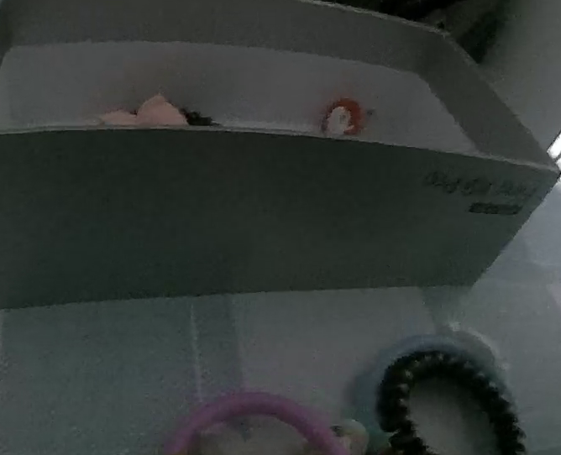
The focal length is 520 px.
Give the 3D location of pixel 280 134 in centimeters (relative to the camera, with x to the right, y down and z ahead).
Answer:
(0.0, -2.1, 11.8)

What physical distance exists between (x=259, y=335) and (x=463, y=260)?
0.080 m

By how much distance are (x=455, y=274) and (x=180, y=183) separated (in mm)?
112

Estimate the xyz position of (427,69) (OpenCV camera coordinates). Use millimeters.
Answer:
(65, -74, 221)

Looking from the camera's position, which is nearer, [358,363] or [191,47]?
[358,363]

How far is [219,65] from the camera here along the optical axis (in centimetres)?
20.3

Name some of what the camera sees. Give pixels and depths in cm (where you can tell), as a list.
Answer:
- grey open box (238, 225): 13.8 cm
- black spiral hair tie (453, 426)
- pale blue disc (374, 374)

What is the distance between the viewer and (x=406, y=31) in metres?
0.210

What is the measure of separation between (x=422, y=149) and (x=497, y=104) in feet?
0.242

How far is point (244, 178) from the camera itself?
0.413 ft

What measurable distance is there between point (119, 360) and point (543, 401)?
147mm

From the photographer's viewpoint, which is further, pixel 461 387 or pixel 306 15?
pixel 306 15

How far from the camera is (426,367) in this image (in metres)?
0.146

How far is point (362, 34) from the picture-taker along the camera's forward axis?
20.8 centimetres

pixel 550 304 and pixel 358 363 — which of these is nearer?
pixel 358 363

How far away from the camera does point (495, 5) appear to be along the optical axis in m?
0.462

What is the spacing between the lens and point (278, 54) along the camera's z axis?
0.678 feet

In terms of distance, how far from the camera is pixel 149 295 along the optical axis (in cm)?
15.0
